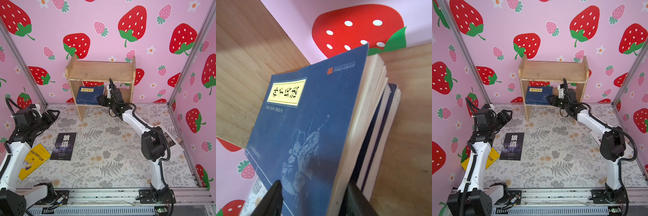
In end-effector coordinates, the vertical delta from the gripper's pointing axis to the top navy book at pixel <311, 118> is 0.025 m up.
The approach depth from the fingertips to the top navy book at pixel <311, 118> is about 0.047 m.
